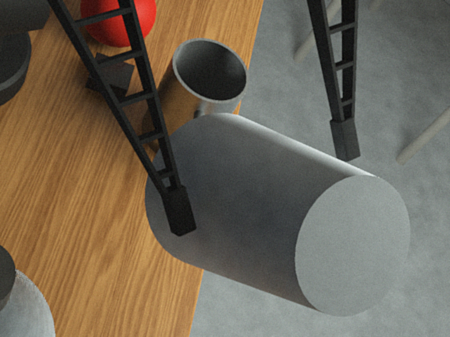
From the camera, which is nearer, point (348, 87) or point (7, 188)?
point (348, 87)

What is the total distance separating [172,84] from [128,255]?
0.523ft

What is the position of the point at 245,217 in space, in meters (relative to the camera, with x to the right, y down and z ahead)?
(0.008, 0.020, 0.304)

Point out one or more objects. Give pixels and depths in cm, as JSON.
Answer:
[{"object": "cup", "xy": [283, 216], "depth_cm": 28.7}]

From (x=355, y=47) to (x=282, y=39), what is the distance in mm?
1672

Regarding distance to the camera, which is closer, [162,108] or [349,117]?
[349,117]

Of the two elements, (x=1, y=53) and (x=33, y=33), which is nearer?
(x=1, y=53)

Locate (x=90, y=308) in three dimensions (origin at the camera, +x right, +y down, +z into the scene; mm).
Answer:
(-114, 119, 627)

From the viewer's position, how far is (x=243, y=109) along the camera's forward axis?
1.806 meters

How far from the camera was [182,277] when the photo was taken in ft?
2.209

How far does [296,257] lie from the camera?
0.279 m

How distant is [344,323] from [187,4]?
0.952 m

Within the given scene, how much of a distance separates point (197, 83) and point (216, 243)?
1.437 ft

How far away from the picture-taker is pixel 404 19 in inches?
87.74

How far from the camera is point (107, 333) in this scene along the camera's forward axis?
621 millimetres

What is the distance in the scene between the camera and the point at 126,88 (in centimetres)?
73.8

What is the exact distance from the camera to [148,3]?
2.447ft

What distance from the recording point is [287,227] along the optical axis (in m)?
0.283
